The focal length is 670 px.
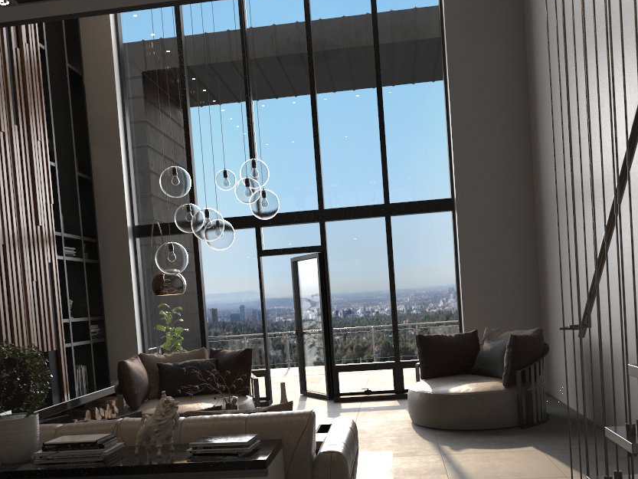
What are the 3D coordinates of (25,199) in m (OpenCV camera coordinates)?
(-3.03, -0.40, 7.03)

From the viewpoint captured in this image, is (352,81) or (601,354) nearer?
(601,354)

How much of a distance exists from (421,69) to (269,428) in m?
6.80

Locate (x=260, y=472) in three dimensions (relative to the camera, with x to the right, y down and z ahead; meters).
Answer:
(-0.25, 0.97, 2.71)

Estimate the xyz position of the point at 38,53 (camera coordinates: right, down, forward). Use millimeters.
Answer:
(-3071, -2013, 7691)

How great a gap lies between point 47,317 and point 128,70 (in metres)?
3.86

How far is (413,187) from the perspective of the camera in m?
8.88

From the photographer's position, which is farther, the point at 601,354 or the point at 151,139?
the point at 151,139

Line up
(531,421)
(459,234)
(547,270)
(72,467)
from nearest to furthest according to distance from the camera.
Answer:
(72,467) < (531,421) < (547,270) < (459,234)

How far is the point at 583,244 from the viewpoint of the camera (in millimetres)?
6384

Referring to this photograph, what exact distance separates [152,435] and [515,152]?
671 centimetres

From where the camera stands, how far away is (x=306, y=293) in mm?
9320

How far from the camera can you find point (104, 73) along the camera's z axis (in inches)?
361

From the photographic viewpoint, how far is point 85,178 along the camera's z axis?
8.88 meters

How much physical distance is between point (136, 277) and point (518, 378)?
17.3 ft

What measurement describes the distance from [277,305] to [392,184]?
18.2m

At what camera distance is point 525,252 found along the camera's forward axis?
8.39m

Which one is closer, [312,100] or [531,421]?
[531,421]

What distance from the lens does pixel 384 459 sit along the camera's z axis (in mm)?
5253

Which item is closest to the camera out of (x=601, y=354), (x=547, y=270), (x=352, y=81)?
(x=601, y=354)

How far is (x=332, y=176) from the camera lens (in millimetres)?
9001

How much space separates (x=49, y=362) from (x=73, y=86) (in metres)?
3.90

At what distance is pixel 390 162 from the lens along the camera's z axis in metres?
8.94
